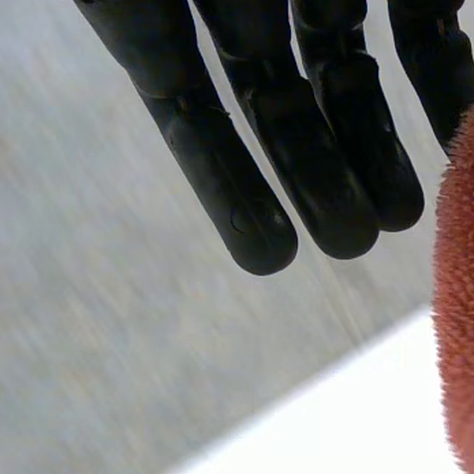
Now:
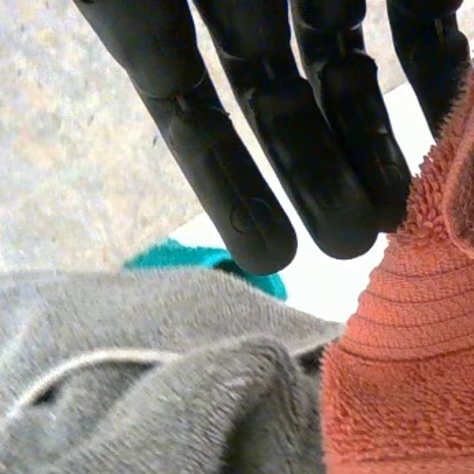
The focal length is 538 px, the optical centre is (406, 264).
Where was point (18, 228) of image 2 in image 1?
[39, 462]
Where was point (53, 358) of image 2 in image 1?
out of view
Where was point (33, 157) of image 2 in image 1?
[69, 391]
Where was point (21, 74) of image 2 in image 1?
[74, 316]
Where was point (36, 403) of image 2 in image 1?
out of view
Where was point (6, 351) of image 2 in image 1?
out of view
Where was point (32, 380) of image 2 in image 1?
out of view
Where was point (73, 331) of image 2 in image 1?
out of view
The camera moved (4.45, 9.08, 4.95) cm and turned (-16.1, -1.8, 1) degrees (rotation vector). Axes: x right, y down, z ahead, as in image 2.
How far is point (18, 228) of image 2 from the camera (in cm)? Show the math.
Match in image 1: (39, 462)
Lens distortion: too large to triangulate
Depth by eye: about 58.4 cm
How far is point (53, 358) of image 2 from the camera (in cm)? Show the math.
Match in image 1: out of view, so can't triangulate
Depth by eye: about 22.2 cm
